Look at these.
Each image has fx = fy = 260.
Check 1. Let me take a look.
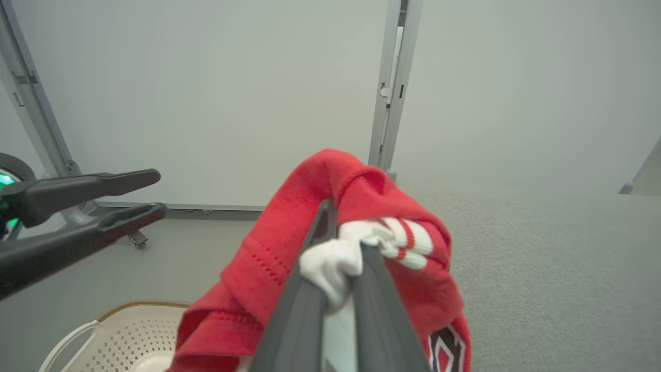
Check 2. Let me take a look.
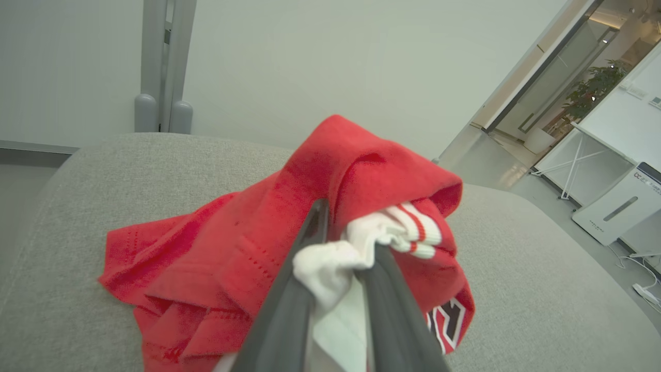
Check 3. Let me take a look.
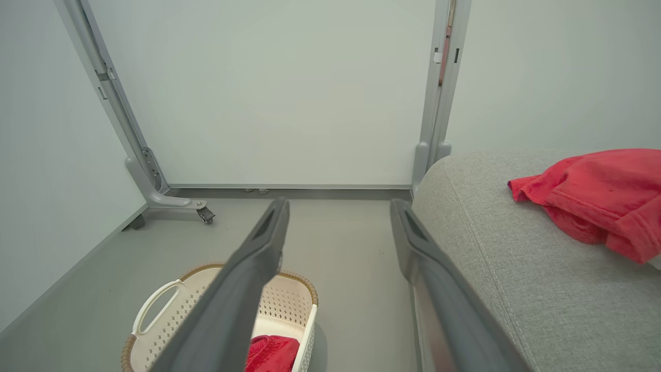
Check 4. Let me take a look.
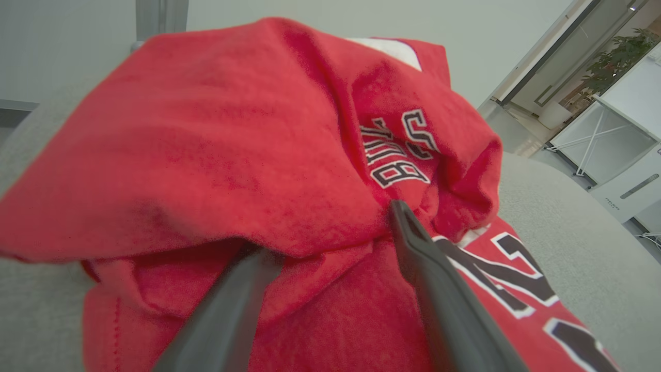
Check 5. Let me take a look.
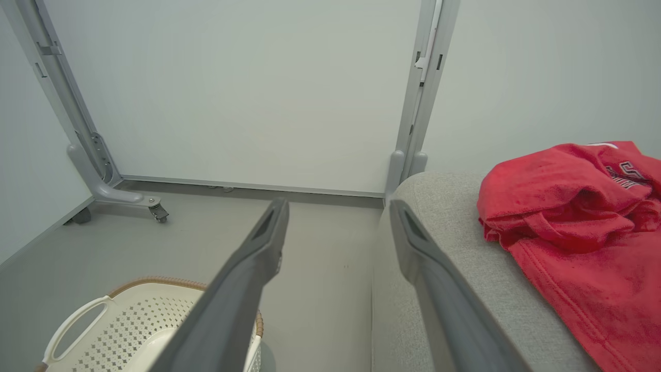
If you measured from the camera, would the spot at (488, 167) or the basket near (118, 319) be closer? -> The basket near (118, 319)
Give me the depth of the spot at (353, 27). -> Around 23.4 in
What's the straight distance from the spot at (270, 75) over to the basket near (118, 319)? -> Around 24.5 in
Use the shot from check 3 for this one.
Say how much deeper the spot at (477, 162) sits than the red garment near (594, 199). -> Around 7.7 in
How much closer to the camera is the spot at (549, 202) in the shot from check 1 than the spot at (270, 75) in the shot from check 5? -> 9.0 in
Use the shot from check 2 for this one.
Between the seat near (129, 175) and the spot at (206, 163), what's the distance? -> Around 2.8 in
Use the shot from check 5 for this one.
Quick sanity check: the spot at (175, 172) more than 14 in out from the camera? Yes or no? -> Yes
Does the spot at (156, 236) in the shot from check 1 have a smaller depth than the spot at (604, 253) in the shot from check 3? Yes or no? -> No
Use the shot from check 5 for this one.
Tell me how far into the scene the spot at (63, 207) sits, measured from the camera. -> Around 26.6 in
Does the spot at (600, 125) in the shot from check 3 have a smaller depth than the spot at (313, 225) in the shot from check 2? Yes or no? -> No
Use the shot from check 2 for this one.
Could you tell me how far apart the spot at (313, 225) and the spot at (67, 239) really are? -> Around 8.7 in
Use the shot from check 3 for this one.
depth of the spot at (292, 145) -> Around 33.3 in
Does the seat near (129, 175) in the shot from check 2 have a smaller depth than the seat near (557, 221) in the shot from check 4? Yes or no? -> Yes
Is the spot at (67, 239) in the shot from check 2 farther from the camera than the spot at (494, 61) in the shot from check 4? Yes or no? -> No
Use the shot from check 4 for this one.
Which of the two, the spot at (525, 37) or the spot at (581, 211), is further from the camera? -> The spot at (525, 37)
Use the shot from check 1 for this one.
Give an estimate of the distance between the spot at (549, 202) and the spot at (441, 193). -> Around 7.3 in
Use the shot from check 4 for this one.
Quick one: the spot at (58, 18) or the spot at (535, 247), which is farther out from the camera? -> The spot at (58, 18)
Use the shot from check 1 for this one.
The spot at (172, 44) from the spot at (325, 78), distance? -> Around 16.0 in
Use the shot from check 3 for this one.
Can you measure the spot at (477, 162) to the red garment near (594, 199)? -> Around 8.0 in
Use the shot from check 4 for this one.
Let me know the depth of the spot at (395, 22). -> Around 22.6 in
